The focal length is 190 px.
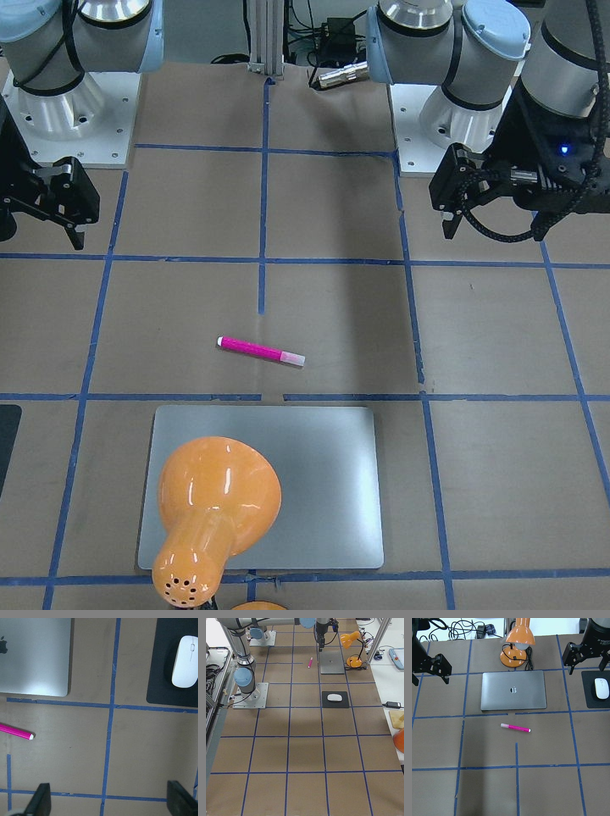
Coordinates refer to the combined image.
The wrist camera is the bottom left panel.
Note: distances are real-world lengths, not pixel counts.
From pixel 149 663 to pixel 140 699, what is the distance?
8.6cm

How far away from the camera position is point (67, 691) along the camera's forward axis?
1.466 ft

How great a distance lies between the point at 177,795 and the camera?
0.129 meters

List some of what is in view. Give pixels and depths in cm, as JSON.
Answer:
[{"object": "pen", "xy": [6, 728], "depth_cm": 45.1}, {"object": "mouse", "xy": [188, 661], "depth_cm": 41.9}]

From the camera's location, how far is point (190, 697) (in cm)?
45.9

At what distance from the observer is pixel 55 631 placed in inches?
16.35

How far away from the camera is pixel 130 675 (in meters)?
0.445

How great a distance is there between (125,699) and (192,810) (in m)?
0.358

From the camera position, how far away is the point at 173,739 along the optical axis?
479mm

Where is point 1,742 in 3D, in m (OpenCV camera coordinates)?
(-0.242, 0.064, 0.468)

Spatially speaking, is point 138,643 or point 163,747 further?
point 163,747

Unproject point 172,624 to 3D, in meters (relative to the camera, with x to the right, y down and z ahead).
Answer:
(0.163, -0.207, 0.426)

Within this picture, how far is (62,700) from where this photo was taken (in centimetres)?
45.2

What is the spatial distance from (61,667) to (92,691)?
0.090 meters

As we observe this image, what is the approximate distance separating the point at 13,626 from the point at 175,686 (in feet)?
1.284

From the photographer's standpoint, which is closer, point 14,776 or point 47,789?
point 47,789

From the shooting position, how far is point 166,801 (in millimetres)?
513

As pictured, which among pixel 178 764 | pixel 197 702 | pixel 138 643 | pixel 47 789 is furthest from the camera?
pixel 178 764
